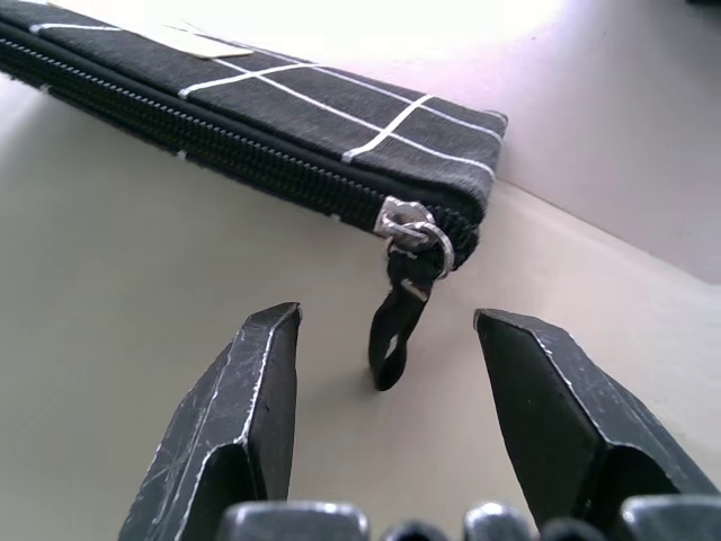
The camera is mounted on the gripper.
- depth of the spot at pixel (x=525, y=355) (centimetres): 7.7
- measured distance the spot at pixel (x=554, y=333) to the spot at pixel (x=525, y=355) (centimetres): 0.6
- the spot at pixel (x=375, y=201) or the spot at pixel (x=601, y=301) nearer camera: spot at pixel (x=375, y=201)
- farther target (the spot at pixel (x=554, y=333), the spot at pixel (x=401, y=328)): spot at pixel (x=401, y=328)
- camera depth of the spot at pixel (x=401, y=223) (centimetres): 9.1
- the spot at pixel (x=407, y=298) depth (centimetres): 9.8
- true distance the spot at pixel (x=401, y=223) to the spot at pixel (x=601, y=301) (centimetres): 10.5
